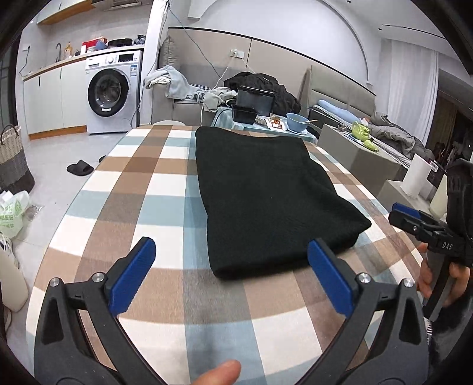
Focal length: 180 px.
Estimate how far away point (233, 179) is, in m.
0.300
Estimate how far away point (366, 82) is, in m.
2.460
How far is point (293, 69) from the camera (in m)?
2.168
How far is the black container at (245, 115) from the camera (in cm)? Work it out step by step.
True size ≈ 14.5 cm
Edge pixels: (232, 113), (256, 116)
Apparent size = √((256 − 232)² + (116 − 113)²) = 24 px
Depth = focal length × true size / apparent size = 180 × 14.5 / 24 = 108.8 cm
